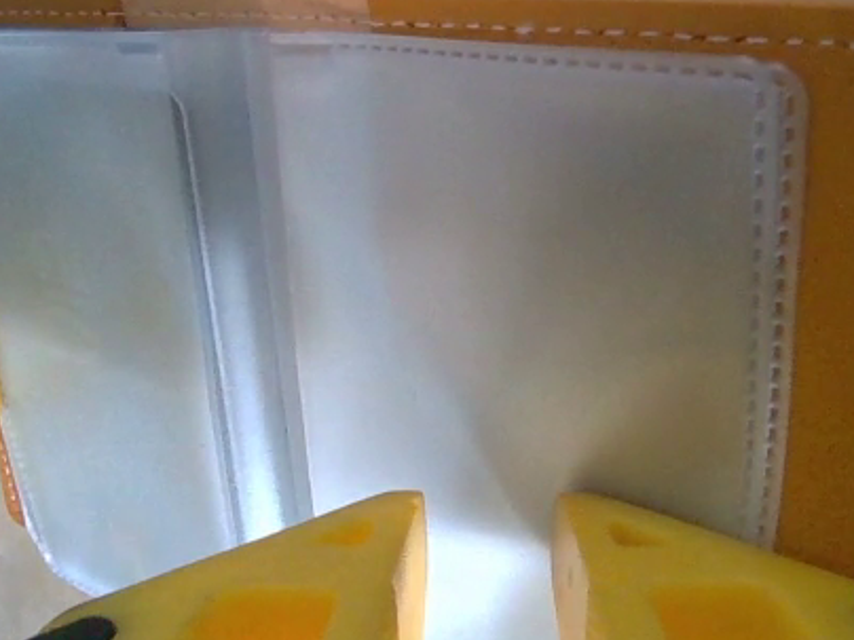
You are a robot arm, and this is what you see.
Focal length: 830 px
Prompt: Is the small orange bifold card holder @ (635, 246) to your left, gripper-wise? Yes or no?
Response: no

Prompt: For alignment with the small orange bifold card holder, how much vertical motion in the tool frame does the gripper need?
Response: up: 3.8 cm

